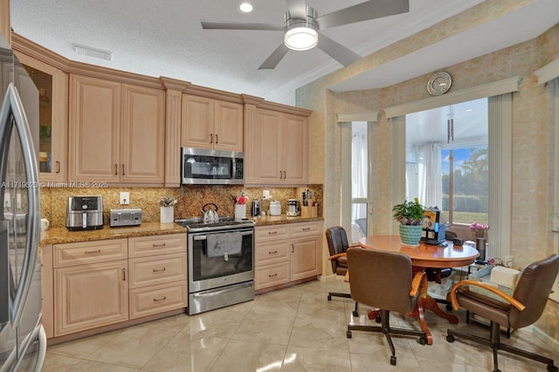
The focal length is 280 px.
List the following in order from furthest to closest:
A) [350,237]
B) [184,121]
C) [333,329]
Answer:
1. [350,237]
2. [184,121]
3. [333,329]

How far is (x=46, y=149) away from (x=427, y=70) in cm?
414

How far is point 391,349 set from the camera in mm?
2209

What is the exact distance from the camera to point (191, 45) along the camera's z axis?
3.25m

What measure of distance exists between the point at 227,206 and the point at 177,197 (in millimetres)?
687

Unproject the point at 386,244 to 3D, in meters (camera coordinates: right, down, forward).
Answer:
(1.10, 0.61, 2.88)

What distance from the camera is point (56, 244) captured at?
7.68ft

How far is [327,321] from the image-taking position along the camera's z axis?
9.25 ft

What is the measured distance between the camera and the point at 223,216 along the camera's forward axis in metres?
3.87

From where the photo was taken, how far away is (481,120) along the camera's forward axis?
317 centimetres

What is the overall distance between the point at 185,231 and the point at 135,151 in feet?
3.44

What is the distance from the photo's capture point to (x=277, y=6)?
2564mm

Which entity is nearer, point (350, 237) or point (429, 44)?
point (429, 44)

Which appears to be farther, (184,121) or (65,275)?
(184,121)

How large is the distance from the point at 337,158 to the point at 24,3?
147 inches

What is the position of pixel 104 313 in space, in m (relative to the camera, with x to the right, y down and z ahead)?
(-1.60, 1.16, 2.55)

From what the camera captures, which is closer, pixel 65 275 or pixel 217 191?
pixel 65 275

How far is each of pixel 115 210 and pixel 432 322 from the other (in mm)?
3449

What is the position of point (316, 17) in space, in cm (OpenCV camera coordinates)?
(26, -119, 198)

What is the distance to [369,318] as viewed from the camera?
2.87 m

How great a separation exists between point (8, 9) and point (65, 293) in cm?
221

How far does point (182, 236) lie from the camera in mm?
2945

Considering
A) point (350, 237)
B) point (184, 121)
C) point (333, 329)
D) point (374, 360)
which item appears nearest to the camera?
point (374, 360)
